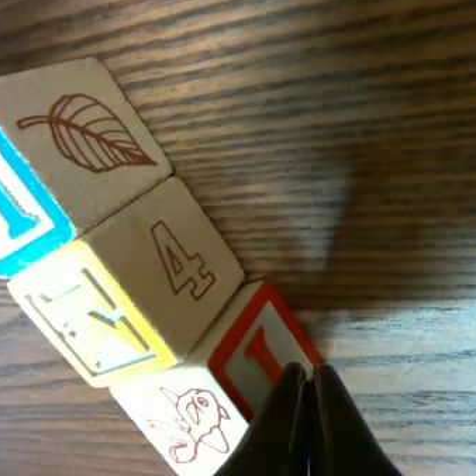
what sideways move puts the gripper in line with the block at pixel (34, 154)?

Left: 4.6 centimeters.

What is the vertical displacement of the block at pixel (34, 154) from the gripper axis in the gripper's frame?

Up: 4.9 centimeters.

